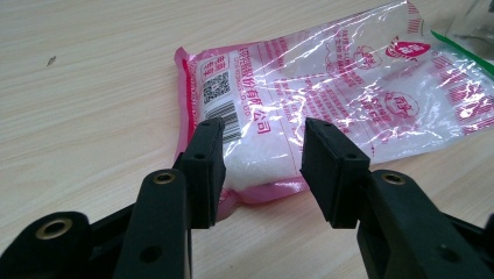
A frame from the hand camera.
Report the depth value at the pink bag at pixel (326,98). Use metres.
0.162 metres

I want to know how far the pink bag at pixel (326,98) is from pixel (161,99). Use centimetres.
13.4 centimetres

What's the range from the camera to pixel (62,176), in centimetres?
16.8 centimetres

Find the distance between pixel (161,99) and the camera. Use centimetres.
21.4 centimetres

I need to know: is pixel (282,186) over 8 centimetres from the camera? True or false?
true

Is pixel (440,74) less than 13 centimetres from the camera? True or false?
false

